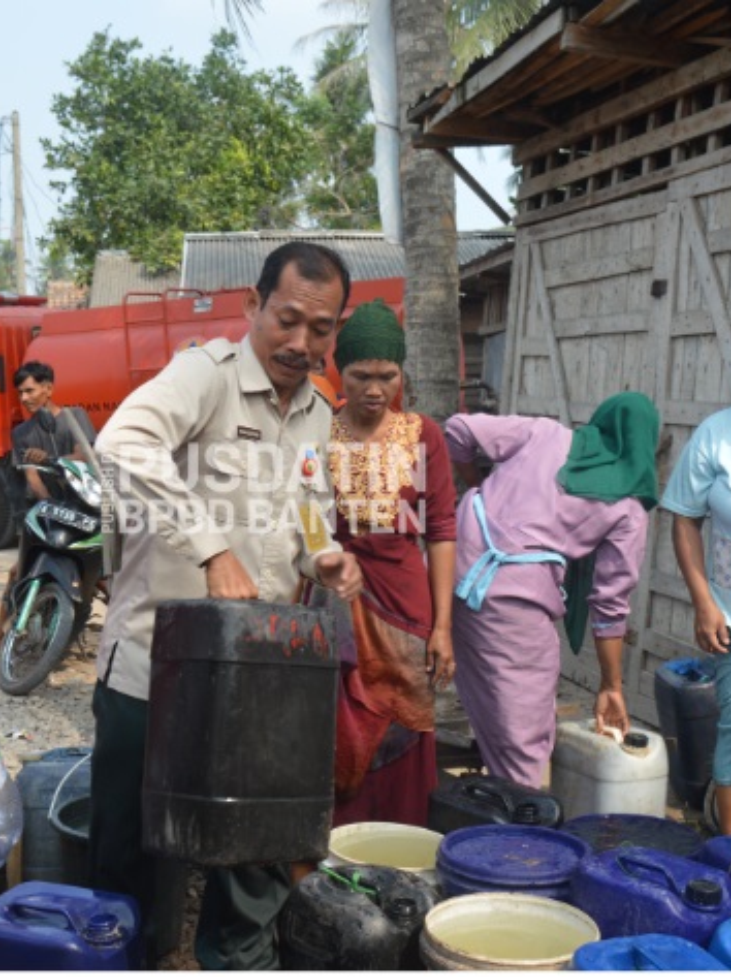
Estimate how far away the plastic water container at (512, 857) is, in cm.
262.7
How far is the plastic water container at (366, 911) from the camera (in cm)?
245.9
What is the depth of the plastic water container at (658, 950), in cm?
209.8
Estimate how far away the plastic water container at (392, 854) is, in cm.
297.9
